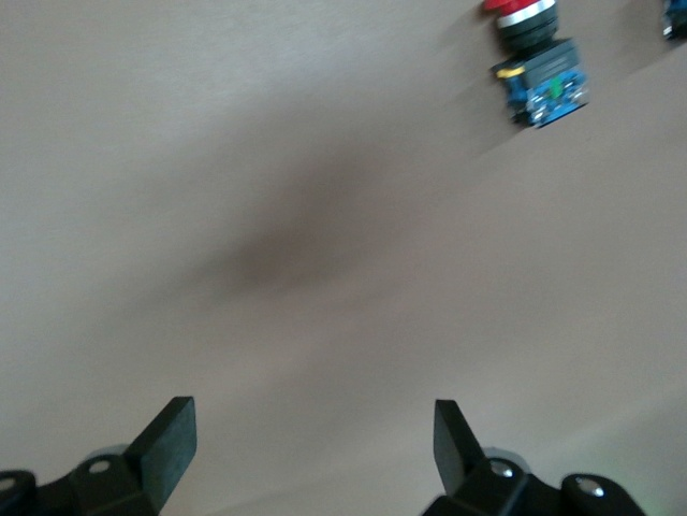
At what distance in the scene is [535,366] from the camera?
13.80 inches

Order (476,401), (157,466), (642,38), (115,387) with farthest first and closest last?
(476,401) → (115,387) → (642,38) → (157,466)

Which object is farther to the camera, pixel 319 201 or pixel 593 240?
pixel 593 240

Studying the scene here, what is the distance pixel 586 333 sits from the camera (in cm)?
34.5

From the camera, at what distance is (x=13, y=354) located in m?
0.288

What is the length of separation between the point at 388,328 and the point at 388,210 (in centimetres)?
9.3

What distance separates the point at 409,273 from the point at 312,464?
7.63 inches

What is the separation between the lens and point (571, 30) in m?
0.255

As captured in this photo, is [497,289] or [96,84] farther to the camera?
[497,289]

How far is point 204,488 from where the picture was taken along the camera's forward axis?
0.356m

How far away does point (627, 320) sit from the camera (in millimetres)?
345

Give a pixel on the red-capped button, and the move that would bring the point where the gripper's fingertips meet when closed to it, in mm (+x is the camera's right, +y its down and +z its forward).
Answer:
[531,55], offset (117, -177, 72)

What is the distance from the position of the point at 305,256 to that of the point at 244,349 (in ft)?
0.286

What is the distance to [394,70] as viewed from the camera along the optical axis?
0.821 feet

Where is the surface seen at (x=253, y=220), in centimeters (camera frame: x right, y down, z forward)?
(-6.1, -2.6, 27.4)

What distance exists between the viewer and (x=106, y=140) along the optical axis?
245 mm

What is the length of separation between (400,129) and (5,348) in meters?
0.308

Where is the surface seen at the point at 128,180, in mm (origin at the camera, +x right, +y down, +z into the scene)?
(-134, -49, 255)
